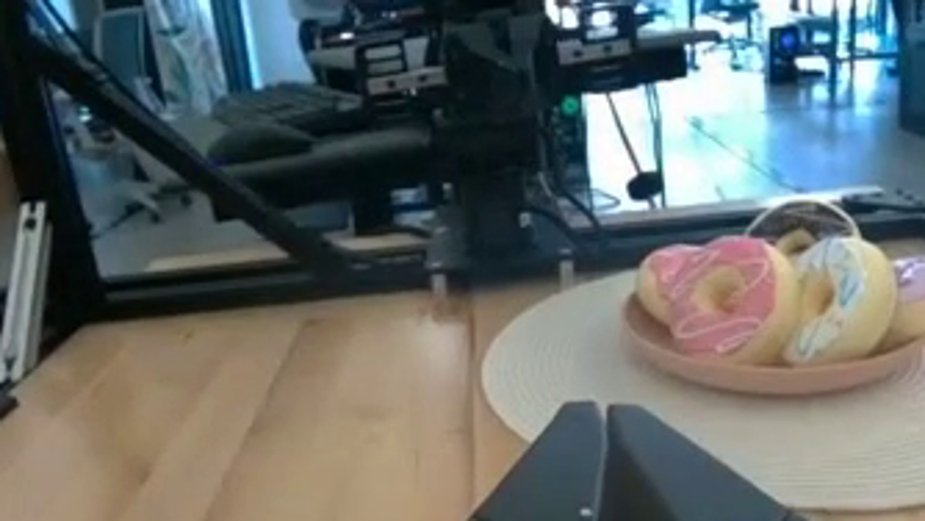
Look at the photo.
1. From what you can see, is the white donut at column 843, row 267 narrow enough to fit between fingers opened to 10 cm?
a) No
b) Yes
b
2. where is the pink donut at column 738, row 300 relative to the white donut at column 843, row 267 in camera left/right, up/down, forward/back terms?
a) 5.4 cm to the left; 1.9 cm down; 2.7 cm forward
b) 5.4 cm to the right; 1.9 cm down; 2.7 cm forward
a
3. Does the width of the pink donut at column 738, row 300 fall short of 10 cm?
a) Yes
b) No
a
